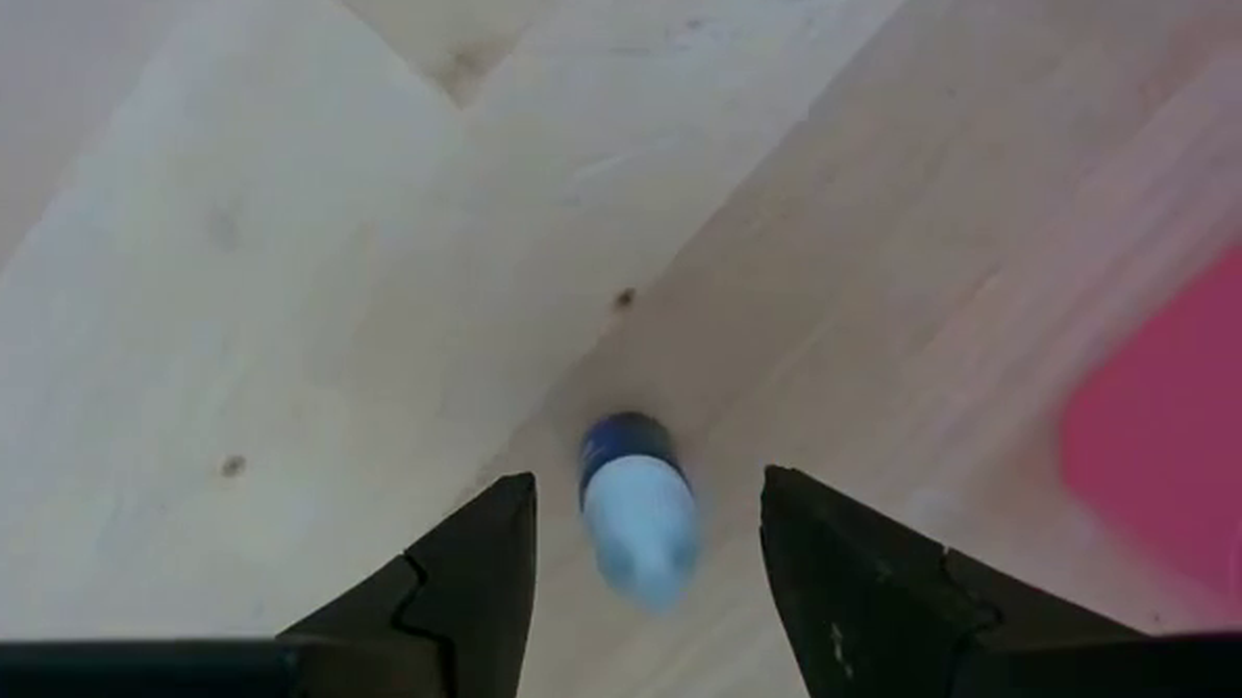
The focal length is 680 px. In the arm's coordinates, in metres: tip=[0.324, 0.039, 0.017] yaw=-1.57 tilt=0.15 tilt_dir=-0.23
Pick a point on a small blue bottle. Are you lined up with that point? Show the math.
Small blue bottle: at (634, 507)
Going straight down, the gripper lands at: (643, 486)
Offset right in the image ≈ -0.003 m
Offset up in the image ≈ 0.002 m
Image right, in the arm's axes = (cos(yaw), sin(yaw)) = (cos(-1.57), sin(-1.57)) = (0.001, -1.000)
Image up, in the arm's axes = (-sin(yaw), cos(yaw)) = (1.000, 0.001)
Move = offset right × image right + offset up × image up = -0.003 × (0.001, -1.000) + 0.002 × (1.000, 0.001) = (0.002, 0.003) m
New position = tip + move = (0.324, 0.039) + (0.002, 0.003) = (0.326, 0.042) m
Distance to move = √(0.002² + 0.003²) = 0.004 m
Lined up (within 0.02 m)? 0.004 < 0.02, so yes
